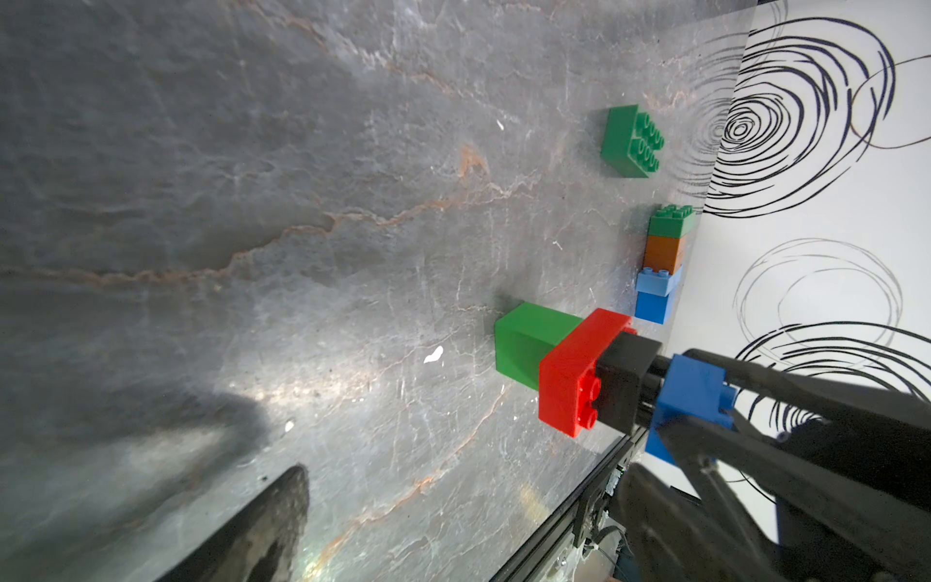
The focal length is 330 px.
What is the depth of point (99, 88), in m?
0.064
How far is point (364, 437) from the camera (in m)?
0.132
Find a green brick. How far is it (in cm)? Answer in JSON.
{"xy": [531, 330], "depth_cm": 17.0}
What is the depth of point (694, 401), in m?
0.127
